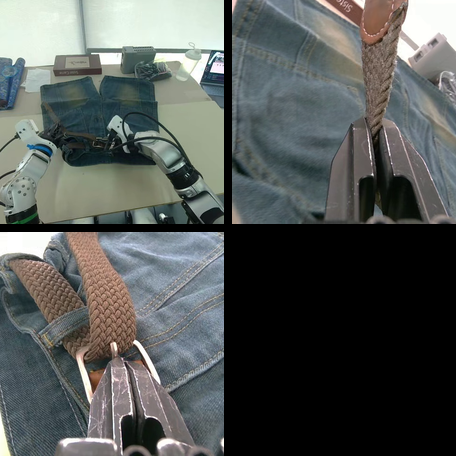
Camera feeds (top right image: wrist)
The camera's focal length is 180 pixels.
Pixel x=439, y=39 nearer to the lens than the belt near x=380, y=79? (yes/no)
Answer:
No.
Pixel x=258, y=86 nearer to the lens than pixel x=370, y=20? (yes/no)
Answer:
No.
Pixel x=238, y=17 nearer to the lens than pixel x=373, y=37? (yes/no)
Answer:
No.
